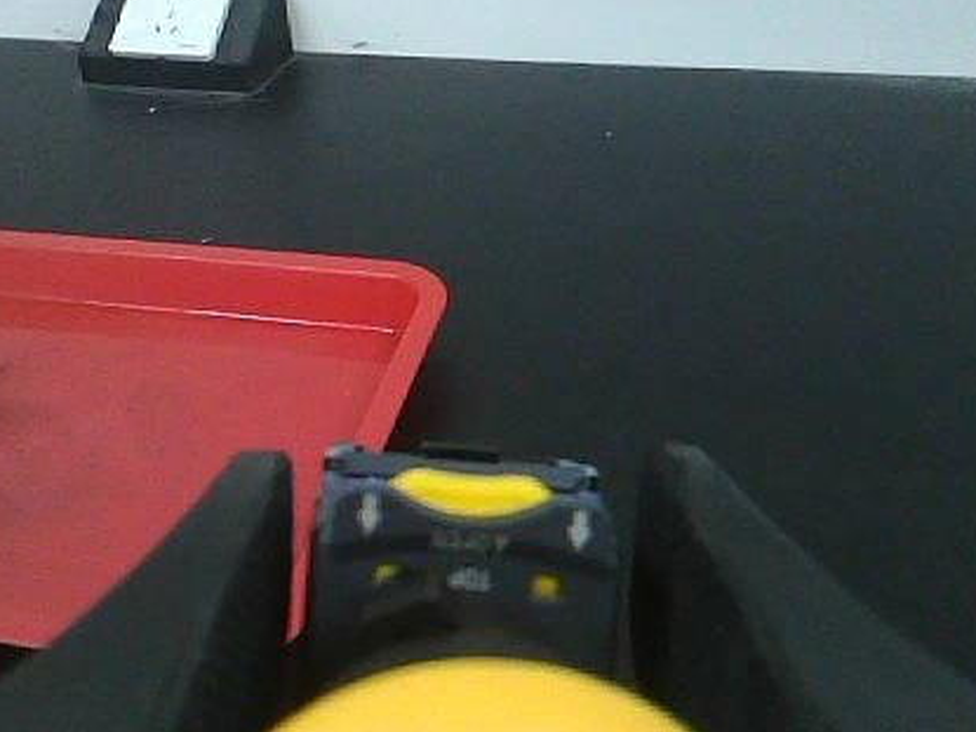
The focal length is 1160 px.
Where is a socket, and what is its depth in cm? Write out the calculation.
Position in the image: (186, 22)
Opposite edges: (118, 14), (226, 14)
Apparent size = 226 - 118 = 108 px
Actual size: about 9.0 cm
Distance = focal length * actual size / apparent size = 1160 * 9.0 / 108 = 96.7 cm
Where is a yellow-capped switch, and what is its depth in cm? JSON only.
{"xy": [462, 547], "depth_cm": 9.5}
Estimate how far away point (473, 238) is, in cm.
69.0
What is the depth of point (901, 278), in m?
0.632
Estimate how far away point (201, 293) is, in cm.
63.0
